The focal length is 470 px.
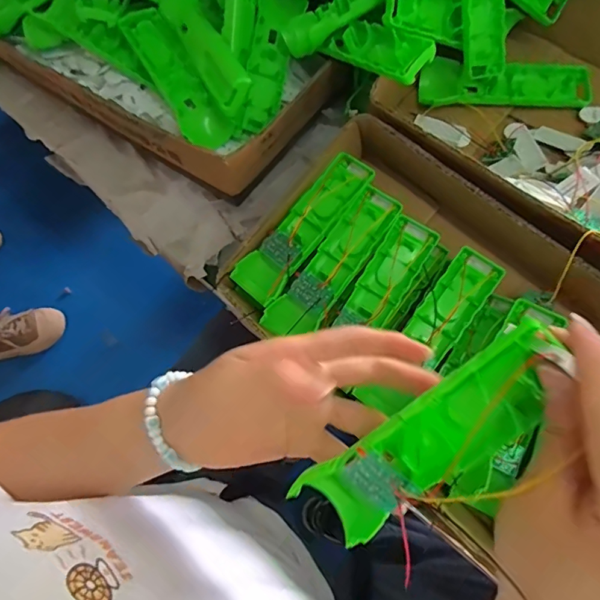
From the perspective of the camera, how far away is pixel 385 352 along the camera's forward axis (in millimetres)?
259

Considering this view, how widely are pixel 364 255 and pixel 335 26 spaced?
217mm

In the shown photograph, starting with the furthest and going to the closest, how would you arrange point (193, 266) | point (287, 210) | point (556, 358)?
point (193, 266)
point (287, 210)
point (556, 358)

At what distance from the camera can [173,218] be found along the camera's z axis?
1.735 ft

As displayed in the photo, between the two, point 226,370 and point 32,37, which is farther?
point 32,37

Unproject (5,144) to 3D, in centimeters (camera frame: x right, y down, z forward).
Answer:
(-91.5, -48.3, 145.9)

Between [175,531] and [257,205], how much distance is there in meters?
0.328

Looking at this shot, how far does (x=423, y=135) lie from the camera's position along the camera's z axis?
1.342ft

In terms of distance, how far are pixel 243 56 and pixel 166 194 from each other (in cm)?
16.9

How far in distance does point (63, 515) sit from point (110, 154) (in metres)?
0.440

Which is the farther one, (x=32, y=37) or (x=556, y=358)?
(x=32, y=37)

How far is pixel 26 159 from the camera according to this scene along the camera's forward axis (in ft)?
4.835

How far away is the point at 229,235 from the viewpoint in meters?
0.511

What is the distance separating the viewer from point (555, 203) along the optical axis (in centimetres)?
38.9

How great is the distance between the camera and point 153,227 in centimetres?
53.0

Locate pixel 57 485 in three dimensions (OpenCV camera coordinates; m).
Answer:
(-0.153, 0.117, 0.297)

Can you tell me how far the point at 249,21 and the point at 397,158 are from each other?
0.199 metres

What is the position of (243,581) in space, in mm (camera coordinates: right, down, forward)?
(-38, 190, 318)

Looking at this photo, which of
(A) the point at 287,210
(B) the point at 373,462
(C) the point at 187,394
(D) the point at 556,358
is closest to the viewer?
(D) the point at 556,358

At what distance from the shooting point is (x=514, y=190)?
1.251 feet

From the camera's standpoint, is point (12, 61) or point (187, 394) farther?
point (12, 61)

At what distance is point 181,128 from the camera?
0.450 m

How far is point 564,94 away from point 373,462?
427mm
